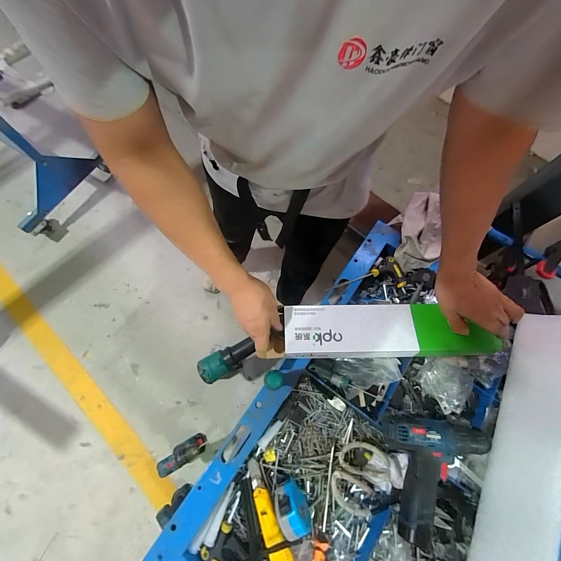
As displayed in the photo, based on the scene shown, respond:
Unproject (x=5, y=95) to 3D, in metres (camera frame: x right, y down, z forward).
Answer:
(-1.671, -1.124, 1.619)

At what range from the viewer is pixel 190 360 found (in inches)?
49.93

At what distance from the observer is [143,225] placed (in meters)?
1.505

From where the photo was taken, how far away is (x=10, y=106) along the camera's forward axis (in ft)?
5.315

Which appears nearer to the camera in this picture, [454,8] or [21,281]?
[454,8]

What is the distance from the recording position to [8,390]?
3.751 feet

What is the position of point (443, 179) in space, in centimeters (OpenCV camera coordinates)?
(24.1, -14.9, 39.3)

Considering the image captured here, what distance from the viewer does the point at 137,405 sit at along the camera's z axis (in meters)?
1.175

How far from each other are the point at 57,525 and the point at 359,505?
128.2 centimetres

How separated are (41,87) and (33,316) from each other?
1.550 m

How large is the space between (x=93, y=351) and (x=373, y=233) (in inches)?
53.08

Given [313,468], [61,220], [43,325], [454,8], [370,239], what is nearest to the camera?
[454,8]

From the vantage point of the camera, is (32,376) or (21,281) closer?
(32,376)

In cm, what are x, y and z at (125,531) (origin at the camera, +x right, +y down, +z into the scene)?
(-60.3, 97.9, 104.0)

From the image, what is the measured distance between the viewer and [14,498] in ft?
3.510

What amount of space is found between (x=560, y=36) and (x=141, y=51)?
0.337 meters

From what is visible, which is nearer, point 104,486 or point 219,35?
point 219,35

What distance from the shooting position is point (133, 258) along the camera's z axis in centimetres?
142.5

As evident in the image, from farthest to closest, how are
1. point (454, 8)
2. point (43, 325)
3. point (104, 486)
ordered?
1. point (43, 325)
2. point (104, 486)
3. point (454, 8)

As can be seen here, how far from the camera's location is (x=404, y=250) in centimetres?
58.5

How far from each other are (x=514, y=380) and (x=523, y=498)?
0.178 meters

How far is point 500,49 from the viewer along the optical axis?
226mm

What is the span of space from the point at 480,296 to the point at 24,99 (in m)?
2.604
